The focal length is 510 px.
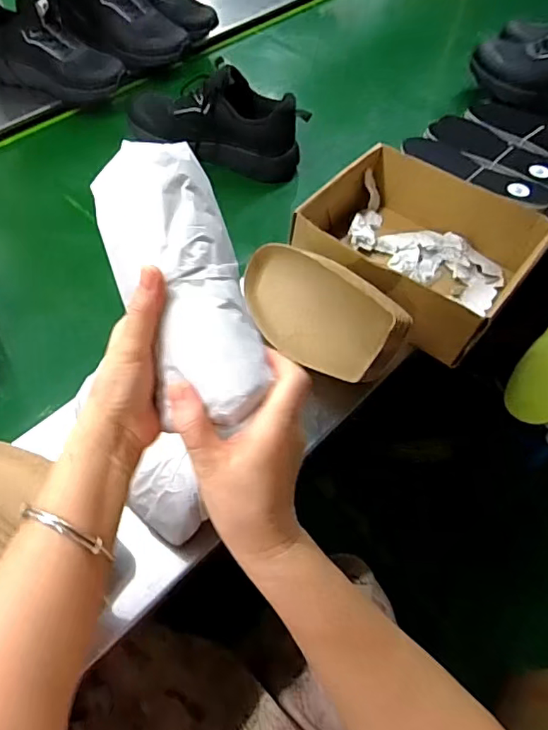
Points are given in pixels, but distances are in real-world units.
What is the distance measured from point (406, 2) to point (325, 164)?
3.391ft

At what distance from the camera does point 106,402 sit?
0.325 m

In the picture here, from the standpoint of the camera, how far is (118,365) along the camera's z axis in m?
0.323

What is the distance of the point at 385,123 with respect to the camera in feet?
3.397

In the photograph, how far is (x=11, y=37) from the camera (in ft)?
2.695

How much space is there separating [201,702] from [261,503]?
510 mm

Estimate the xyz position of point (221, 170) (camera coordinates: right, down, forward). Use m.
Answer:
(-0.098, -0.336, 0.848)

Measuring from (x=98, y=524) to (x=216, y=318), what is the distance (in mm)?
151

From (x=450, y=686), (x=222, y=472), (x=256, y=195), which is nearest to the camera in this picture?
(x=222, y=472)

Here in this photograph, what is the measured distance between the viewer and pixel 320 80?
109.6 centimetres

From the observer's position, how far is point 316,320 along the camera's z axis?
63.6cm

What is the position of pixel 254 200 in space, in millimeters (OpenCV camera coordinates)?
(-42, -281, 850)

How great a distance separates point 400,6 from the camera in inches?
60.61

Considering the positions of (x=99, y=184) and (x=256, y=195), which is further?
(x=256, y=195)

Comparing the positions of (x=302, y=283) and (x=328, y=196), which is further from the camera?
(x=328, y=196)

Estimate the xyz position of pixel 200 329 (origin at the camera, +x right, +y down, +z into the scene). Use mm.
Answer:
(-50, -24, 320)

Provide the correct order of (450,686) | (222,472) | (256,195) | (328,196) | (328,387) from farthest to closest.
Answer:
(256,195)
(328,196)
(328,387)
(450,686)
(222,472)

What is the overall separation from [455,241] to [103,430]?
622mm

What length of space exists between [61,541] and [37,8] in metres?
0.911

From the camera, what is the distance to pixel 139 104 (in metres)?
0.876

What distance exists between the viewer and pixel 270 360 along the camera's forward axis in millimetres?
337

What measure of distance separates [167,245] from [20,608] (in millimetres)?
233

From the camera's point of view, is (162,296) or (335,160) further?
(335,160)
